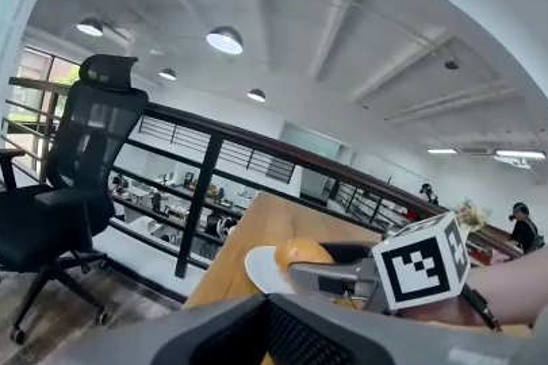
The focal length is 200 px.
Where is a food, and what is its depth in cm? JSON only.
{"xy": [291, 250], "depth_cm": 28.2}
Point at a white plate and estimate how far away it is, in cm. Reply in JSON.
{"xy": [261, 268], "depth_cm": 30.0}
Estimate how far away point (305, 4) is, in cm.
270.3
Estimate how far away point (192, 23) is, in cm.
376.0
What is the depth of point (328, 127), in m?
5.59
